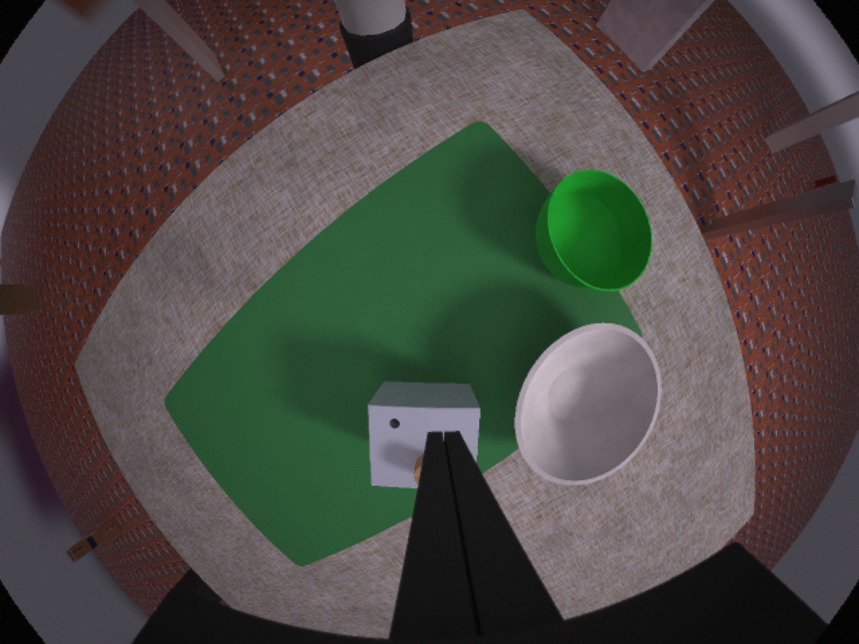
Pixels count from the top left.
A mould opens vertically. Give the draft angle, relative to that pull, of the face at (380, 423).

roughly 90°

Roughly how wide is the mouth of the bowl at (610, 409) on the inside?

roughly 0.139 meters

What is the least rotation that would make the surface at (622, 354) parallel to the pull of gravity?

roughly 39°

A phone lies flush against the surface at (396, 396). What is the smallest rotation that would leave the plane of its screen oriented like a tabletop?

roughly 90°

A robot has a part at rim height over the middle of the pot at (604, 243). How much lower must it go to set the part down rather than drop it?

roughly 0.045 meters

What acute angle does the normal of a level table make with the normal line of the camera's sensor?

roughly 3°

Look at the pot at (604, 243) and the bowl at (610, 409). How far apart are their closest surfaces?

roughly 0.027 meters

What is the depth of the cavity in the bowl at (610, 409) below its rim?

roughly 0.051 meters

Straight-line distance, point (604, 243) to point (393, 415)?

roughly 0.253 meters

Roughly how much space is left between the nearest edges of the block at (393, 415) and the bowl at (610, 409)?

roughly 0.031 meters

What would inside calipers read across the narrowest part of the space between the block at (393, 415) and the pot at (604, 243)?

roughly 0.125 meters

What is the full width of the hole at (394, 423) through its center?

roughly 0.008 meters

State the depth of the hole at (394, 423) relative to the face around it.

roughly 0.012 meters

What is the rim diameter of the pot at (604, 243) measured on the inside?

roughly 0.105 meters

